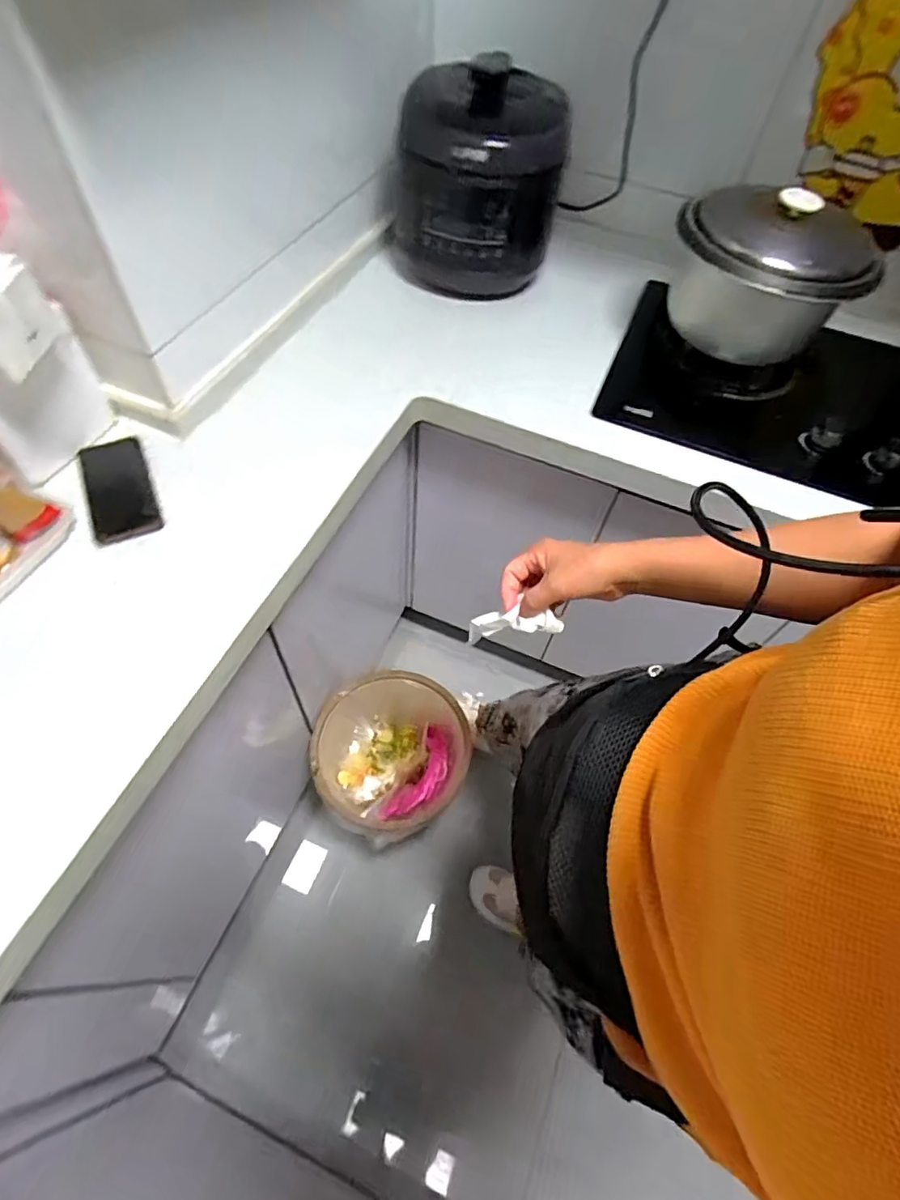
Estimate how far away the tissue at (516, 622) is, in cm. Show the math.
Edges: (468, 630), (560, 618)
True span ≈ 8.8 cm
Span in the image = √((560 − 468)² + (630 − 618)²) = 93 px
Focal length ≈ 550 px
Distance from the camera = focal length × true span ÷ span in the image = 550 × 8.8 ÷ 93 = 52.0 cm
